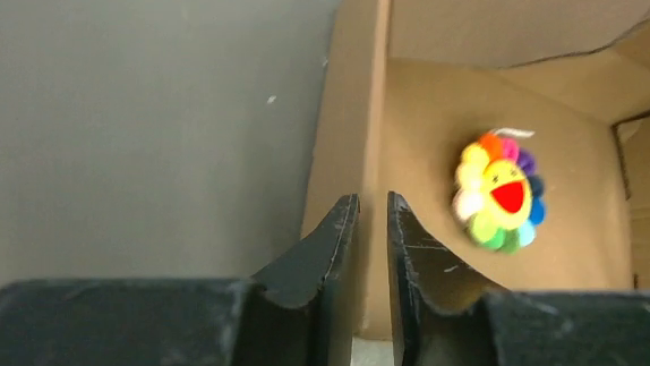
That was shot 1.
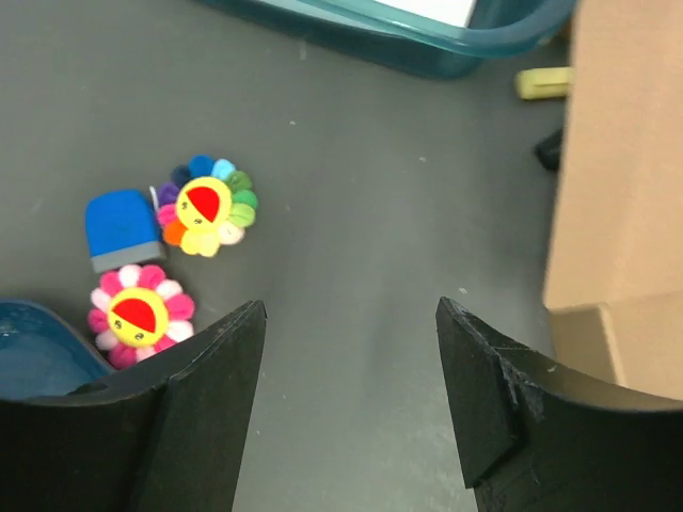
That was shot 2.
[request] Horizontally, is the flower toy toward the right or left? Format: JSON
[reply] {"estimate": "left"}
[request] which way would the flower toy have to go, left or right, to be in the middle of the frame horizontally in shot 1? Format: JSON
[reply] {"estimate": "left"}
